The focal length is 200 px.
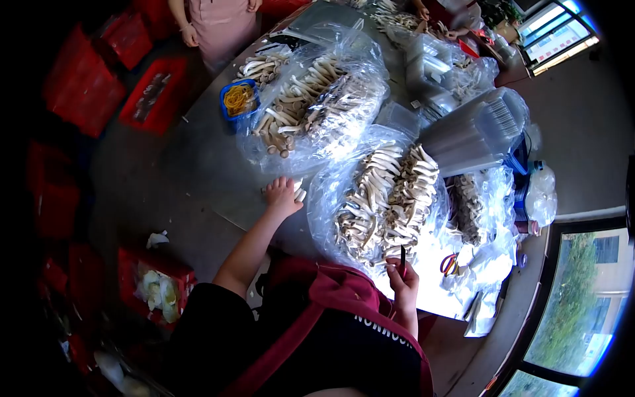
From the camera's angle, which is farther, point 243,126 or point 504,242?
point 504,242

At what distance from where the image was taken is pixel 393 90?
0.766 m

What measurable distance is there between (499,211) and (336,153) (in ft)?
2.313

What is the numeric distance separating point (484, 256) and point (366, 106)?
869 millimetres

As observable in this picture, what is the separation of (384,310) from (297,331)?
40.4 cm

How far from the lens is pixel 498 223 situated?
2.075 feet

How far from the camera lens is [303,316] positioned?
20.0cm

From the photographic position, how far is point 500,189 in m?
0.598

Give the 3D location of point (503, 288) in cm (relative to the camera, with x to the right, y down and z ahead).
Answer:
(102.2, 53.8, 80.8)

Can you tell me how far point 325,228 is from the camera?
58.4 centimetres

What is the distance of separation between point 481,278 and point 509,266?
0.202 m

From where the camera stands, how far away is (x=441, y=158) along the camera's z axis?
2.173 feet

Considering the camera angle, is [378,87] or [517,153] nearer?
[378,87]

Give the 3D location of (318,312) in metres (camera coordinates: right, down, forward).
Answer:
(-0.019, 0.135, 0.216)

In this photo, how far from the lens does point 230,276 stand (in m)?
0.328

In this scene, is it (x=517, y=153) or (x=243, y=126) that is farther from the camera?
(x=517, y=153)

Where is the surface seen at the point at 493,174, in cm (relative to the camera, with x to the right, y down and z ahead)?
(63.1, -9.8, 61.8)

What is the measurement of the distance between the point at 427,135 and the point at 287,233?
58.8cm

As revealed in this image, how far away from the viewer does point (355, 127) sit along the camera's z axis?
574mm

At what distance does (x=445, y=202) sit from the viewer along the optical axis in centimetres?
68.0

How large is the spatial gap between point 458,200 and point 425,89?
473 millimetres
